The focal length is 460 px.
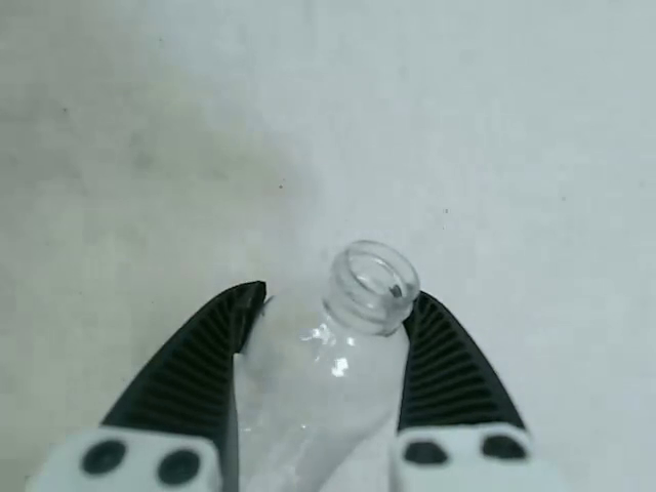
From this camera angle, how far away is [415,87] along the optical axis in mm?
161

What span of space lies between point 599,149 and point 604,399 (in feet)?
0.363

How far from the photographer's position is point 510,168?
0.558 feet

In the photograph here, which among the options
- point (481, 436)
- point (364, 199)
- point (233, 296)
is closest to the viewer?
point (481, 436)

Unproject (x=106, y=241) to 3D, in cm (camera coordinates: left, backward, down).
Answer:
(8.9, -17.7, -0.2)

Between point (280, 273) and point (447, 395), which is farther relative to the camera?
point (280, 273)

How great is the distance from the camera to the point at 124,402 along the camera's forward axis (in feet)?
0.280

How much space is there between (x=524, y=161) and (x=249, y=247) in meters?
0.108

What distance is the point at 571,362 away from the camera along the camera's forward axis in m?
0.198

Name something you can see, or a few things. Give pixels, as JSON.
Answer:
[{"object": "capless bottle", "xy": [345, 354]}]

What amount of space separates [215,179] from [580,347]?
0.538 feet

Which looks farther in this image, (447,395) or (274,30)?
(274,30)

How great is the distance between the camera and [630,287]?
18.9 centimetres

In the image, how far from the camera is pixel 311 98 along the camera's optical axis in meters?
0.161

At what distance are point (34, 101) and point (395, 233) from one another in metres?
0.136

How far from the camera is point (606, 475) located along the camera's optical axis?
8.55 inches

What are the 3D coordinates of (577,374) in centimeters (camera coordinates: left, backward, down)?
(-10.2, -20.0, 5.5)

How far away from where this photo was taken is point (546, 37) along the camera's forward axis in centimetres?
15.8
